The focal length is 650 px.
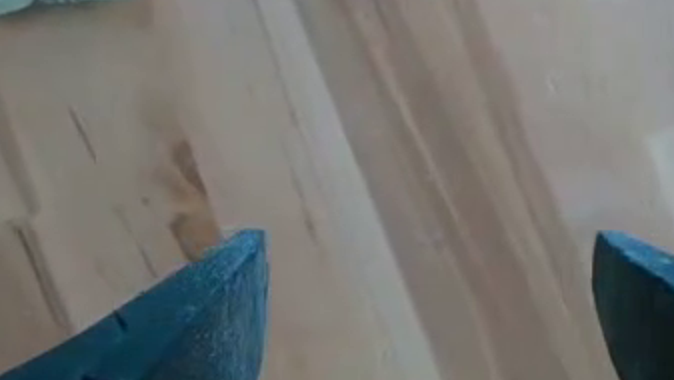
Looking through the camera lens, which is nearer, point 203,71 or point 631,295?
point 631,295

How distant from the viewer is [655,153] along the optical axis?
201 millimetres

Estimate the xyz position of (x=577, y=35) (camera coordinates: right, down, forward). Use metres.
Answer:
(0.077, -0.050, 0.201)

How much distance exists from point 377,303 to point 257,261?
100 mm

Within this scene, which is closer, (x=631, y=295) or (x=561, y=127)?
(x=631, y=295)

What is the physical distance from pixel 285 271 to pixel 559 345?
3.40 inches

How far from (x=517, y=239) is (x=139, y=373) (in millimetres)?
153

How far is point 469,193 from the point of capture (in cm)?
19.7

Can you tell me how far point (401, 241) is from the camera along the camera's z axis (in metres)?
0.195

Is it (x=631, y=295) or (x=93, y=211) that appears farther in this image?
(x=93, y=211)

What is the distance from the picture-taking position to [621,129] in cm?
20.1

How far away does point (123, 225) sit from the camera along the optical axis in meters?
0.190

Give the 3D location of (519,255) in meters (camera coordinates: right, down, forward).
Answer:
(0.056, 0.020, 0.198)

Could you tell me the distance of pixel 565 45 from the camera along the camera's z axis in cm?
20.1

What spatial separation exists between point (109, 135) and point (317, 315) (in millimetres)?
80

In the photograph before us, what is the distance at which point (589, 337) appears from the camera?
0.198 m

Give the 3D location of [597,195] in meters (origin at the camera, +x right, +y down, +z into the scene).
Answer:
(0.082, 0.002, 0.200)

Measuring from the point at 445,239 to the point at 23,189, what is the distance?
0.123 metres

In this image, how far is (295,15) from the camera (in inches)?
7.67

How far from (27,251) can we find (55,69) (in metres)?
0.052

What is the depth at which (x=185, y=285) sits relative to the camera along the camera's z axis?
8.7 centimetres
